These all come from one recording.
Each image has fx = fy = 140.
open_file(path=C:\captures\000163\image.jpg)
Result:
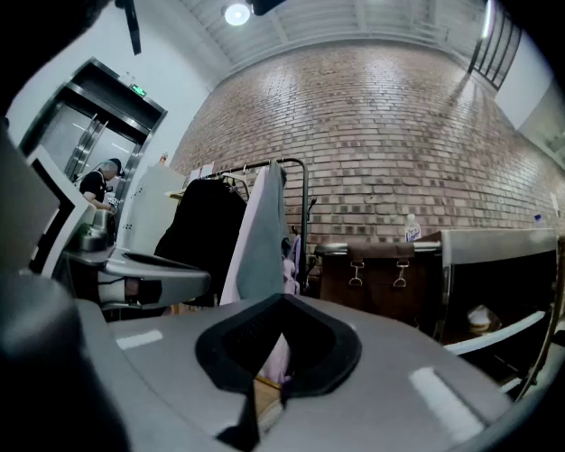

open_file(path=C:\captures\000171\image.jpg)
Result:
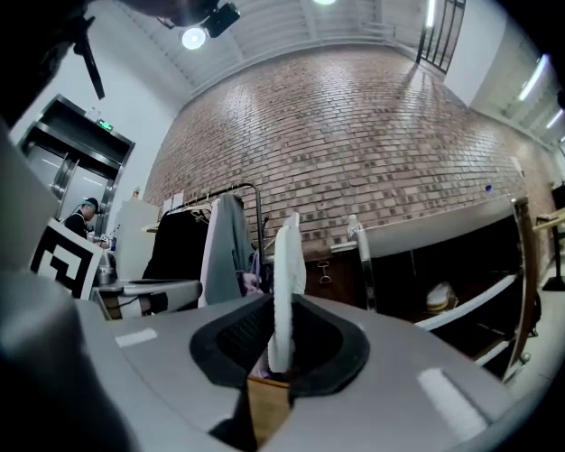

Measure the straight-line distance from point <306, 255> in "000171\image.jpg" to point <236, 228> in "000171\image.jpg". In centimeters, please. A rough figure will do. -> 39
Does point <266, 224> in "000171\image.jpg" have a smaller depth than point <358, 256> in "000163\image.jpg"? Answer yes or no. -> No.
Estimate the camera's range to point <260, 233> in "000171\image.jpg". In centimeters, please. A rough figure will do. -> 68
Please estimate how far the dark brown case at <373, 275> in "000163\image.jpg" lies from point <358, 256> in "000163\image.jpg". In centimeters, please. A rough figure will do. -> 6
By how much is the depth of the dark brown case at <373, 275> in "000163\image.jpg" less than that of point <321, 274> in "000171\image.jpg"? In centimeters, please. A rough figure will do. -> 9
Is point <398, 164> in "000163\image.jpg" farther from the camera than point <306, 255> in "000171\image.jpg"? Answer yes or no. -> Yes.
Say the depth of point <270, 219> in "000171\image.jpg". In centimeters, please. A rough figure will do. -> 94
